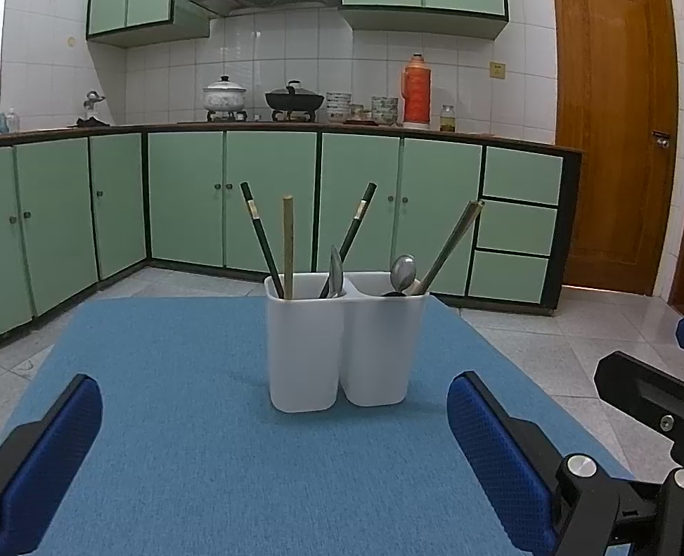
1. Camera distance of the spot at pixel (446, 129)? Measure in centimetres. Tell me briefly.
The z-distance from the camera to the spot at pixel (446, 129) is 180.1 centimetres.
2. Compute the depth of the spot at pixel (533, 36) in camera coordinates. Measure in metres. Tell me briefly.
The z-distance from the camera to the spot at pixel (533, 36) is 1.942 metres.
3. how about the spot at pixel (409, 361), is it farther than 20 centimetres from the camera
yes
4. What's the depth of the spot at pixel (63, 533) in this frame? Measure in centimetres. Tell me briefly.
Measured from the camera, the spot at pixel (63, 533) is 21.9 centimetres away.
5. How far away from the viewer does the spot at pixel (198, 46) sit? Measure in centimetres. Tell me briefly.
From the viewpoint of this photo, the spot at pixel (198, 46) is 226.4 centimetres away.
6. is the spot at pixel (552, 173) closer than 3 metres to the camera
yes
